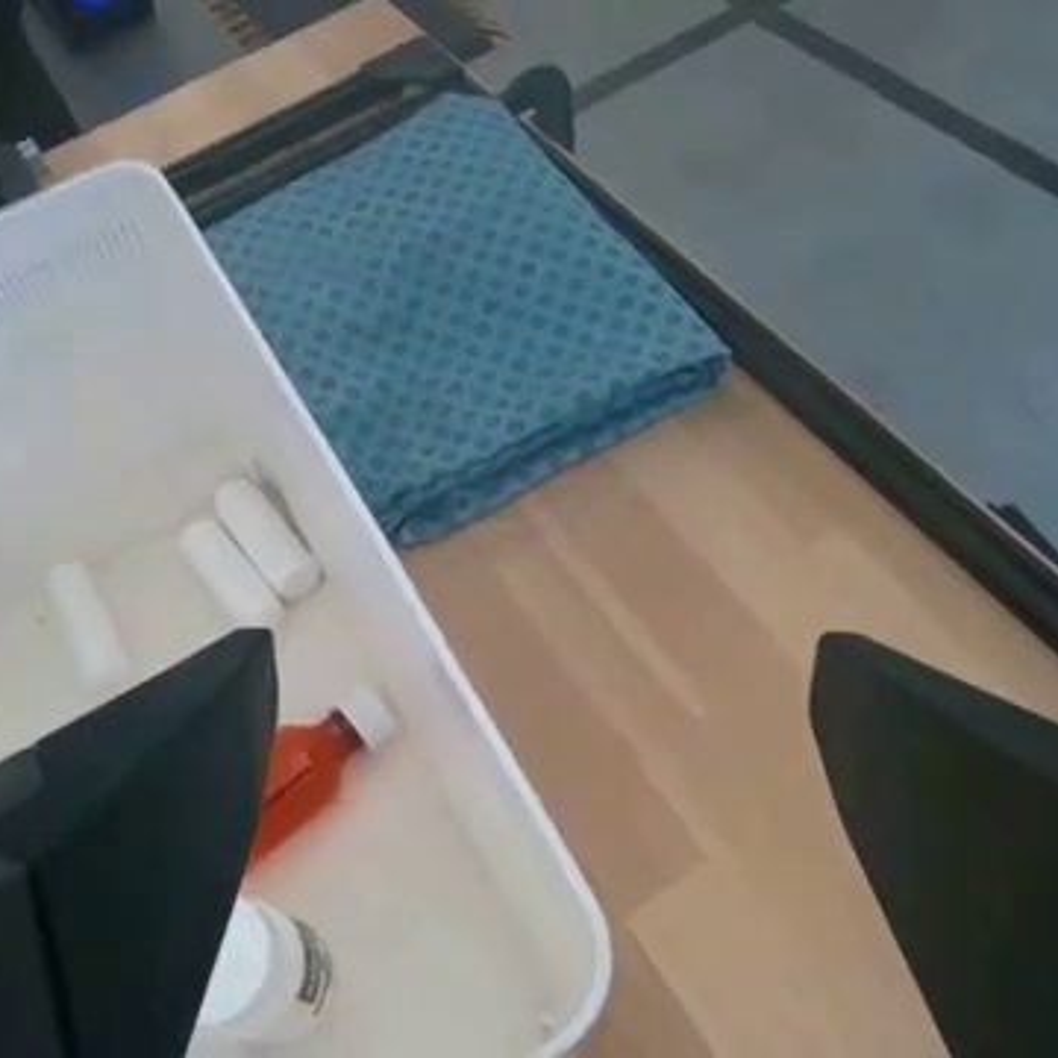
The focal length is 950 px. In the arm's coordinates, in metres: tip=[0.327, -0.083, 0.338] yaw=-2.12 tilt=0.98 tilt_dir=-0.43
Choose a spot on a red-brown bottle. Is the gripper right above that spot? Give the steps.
Red-brown bottle: pixel (301, 771)
Spot straight below the gripper: (586, 924)
Error right in the picture ≈ -0.132 m
Error up in the picture ≈ 0.112 m
Picture right, in the arm's axes = (cos(yaw), sin(yaw)) = (cos(-2.12), sin(-2.12)) = (-0.522, -0.853)
Picture up, in the arm's axes = (-sin(yaw), cos(yaw)) = (0.853, -0.522)
Move = error right × picture right + error up × picture up = -0.132 × (-0.522, -0.853) + 0.112 × (0.853, -0.522) = (0.164, 0.054) m
Goal = tip + move = (0.327, -0.083) + (0.164, 0.054) = (0.491, -0.029) m
Length of the move = √(0.164² + 0.054²) = 0.173 m
Lined up (within 0.02 m)? 0.173 ≥ 0.02, so no
